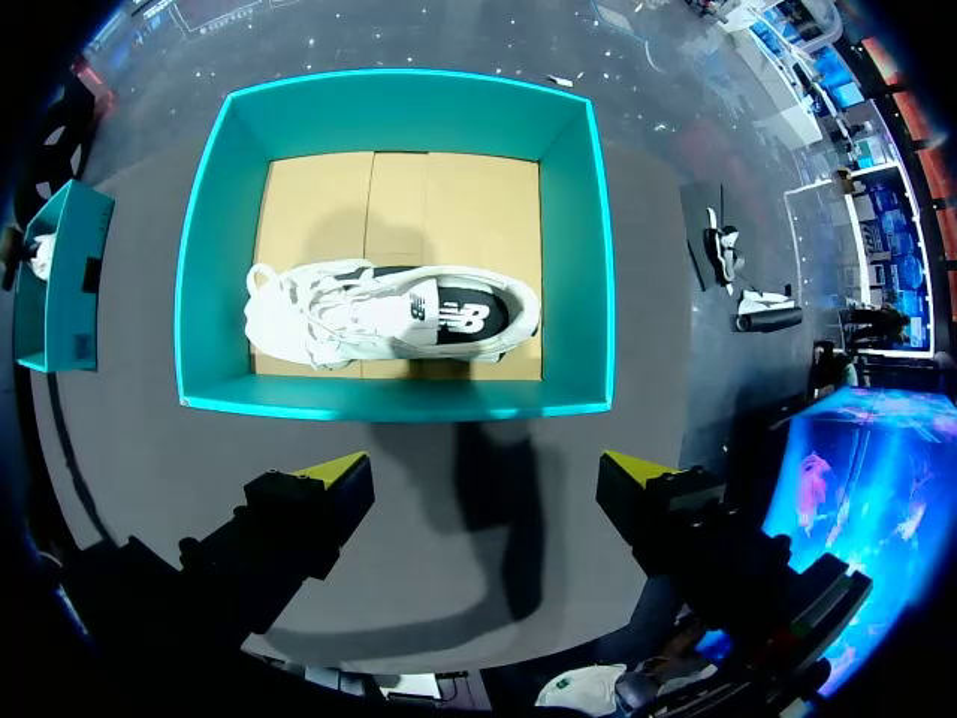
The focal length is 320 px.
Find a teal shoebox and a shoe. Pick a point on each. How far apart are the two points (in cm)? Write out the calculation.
Teal shoebox: at (380, 111), depth ≈ 24.7 cm
Shoe: at (326, 314), depth ≈ 24.6 cm
Difference in the image plane ≈ 21.5 cm
Depth difference = 24.7 − 24.6 = 0.1 cm
Total distance = √(difference in the image plane² + depth difference²) = √(21.5² + 0.1²) = 21.5 cm
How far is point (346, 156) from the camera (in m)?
0.312
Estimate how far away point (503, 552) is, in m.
0.382
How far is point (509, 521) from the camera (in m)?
0.382
